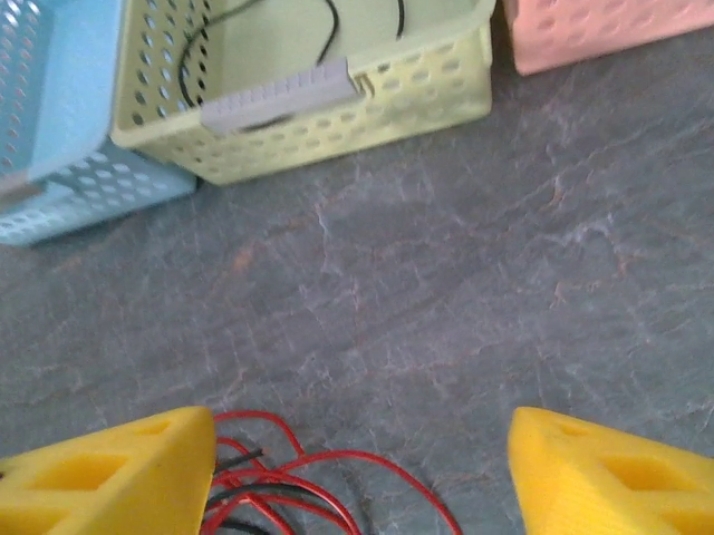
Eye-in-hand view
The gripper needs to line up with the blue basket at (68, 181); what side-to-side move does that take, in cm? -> 18.3 centimeters to the left
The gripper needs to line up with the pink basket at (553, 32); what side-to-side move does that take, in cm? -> 9.5 centimeters to the right
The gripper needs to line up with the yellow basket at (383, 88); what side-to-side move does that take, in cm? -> 1.0 centimeters to the right
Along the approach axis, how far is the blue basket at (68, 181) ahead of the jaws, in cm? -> 19.6 centimeters
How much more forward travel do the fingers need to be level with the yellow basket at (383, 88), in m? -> 0.158 meters
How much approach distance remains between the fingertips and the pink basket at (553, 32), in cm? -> 17.4 centimeters
